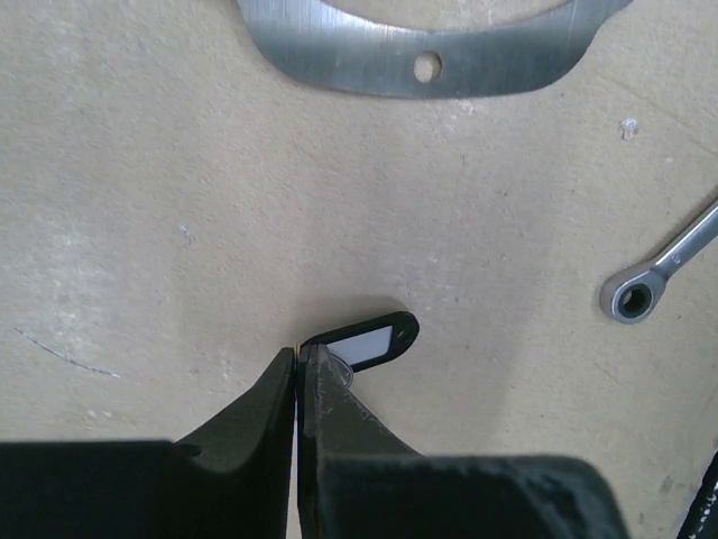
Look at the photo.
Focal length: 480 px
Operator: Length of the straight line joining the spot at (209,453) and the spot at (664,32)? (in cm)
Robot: 18.6 cm
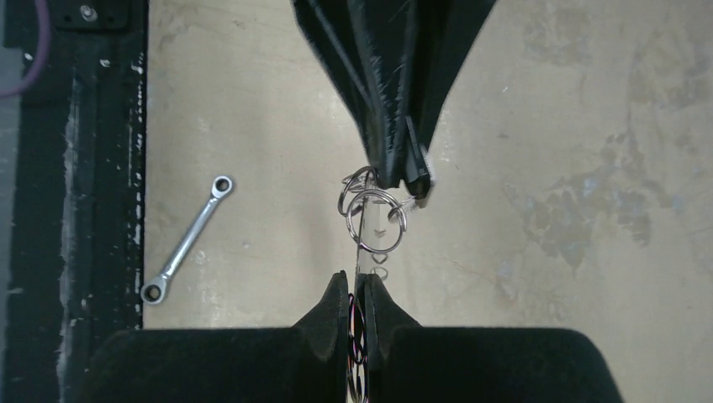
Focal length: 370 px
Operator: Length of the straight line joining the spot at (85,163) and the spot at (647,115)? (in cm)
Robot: 59.8 cm
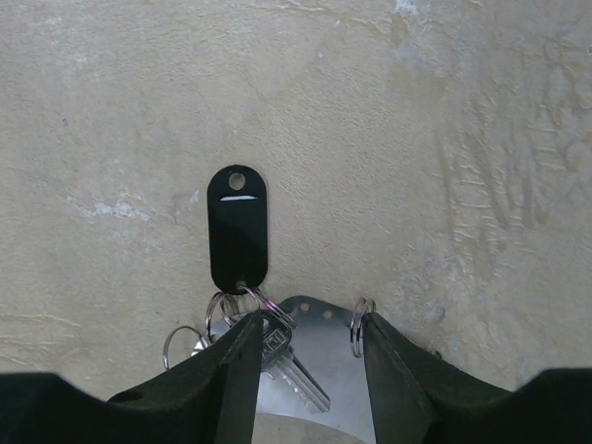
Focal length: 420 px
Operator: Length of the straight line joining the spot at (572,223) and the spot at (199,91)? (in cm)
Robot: 15.2 cm
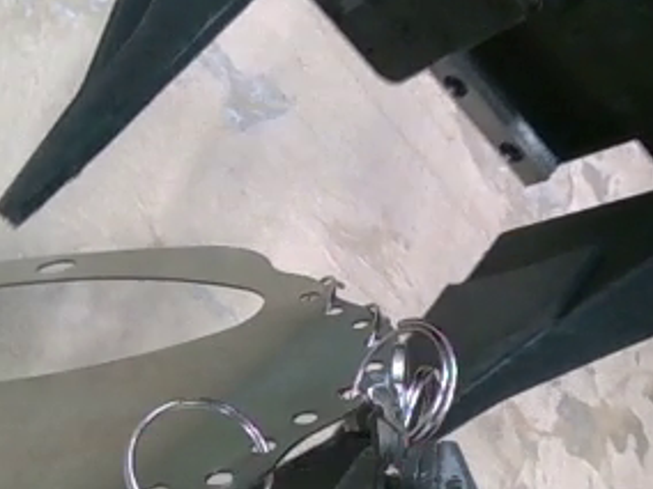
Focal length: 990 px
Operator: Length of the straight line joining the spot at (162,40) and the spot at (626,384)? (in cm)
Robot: 28.3 cm
